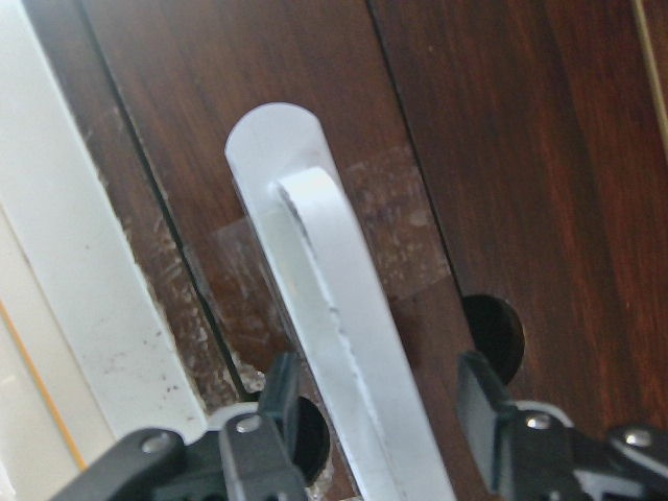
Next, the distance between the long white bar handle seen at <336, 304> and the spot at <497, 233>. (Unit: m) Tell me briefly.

Looks like 0.077 meters.

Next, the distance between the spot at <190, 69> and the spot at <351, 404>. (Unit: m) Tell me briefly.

Looks like 0.111 meters.

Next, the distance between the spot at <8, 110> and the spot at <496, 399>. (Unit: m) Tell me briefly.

Looks like 0.150 meters.

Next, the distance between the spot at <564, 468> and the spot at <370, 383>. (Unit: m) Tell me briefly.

Looks like 0.053 meters.

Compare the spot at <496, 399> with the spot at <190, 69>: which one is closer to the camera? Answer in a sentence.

The spot at <496, 399> is the nearer one.

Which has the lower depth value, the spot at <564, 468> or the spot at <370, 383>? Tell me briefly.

The spot at <564, 468>, it seems.

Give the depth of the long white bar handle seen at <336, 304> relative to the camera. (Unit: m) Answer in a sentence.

That's 0.122 meters.

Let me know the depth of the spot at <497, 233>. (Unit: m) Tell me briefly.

Depth: 0.171 meters.

